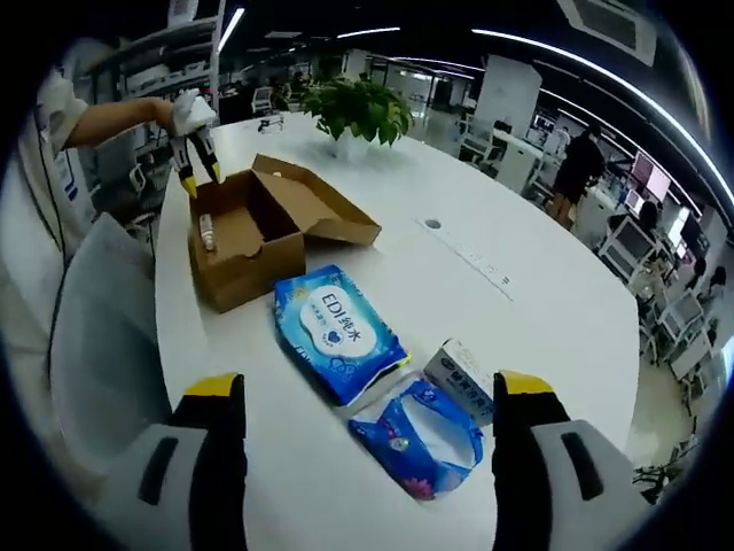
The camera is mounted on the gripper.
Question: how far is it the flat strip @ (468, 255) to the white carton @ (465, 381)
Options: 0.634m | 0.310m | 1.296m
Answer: 0.310m

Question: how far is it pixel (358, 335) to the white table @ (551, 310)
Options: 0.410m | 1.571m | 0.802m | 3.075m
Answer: 0.410m

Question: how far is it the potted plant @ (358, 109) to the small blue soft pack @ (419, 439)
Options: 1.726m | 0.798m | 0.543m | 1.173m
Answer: 0.798m

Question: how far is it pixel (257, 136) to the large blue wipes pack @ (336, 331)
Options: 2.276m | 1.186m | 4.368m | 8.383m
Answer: 1.186m

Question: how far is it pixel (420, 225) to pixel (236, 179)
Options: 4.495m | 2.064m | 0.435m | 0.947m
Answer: 0.435m

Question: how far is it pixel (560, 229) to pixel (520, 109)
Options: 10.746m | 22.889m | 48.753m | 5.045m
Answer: 5.045m

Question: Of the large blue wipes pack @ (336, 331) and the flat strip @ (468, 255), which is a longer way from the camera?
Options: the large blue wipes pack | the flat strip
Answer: the flat strip

